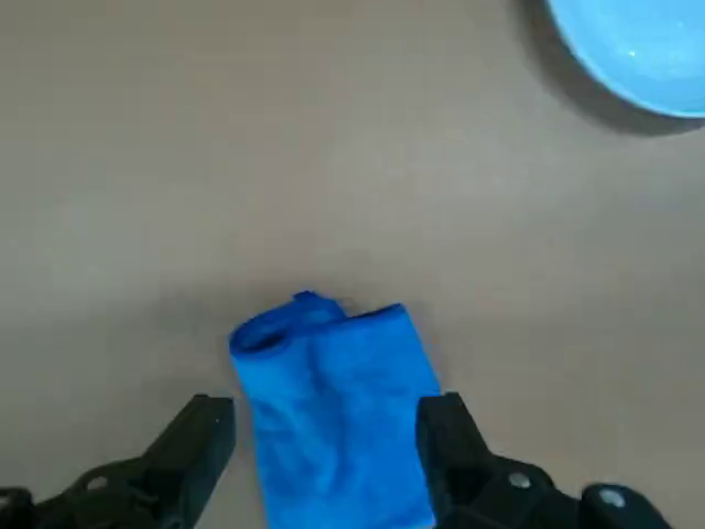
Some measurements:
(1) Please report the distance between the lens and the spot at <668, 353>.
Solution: Around 0.287 m
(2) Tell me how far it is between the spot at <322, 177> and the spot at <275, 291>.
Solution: Around 0.078 m
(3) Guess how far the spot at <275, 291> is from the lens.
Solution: Around 0.273 m
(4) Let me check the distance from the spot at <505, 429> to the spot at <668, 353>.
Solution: Around 0.123 m
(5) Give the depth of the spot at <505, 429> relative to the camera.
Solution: Around 0.286 m
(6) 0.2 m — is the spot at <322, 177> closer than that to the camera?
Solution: No
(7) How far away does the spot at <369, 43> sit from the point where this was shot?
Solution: Around 0.266 m
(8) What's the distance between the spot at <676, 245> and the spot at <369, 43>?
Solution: Around 0.242 m
